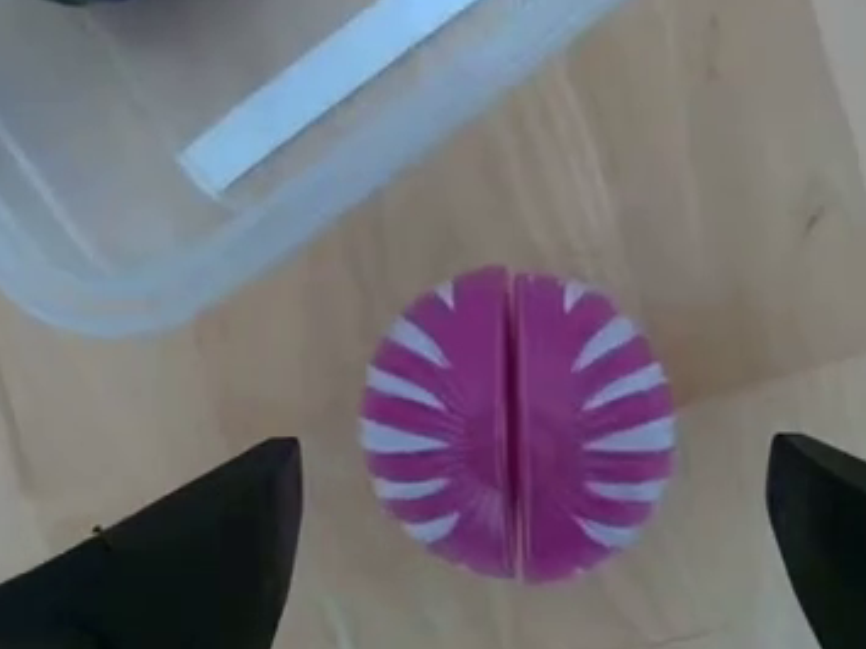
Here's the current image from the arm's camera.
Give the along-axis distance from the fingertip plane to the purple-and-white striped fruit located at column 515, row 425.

13 mm.

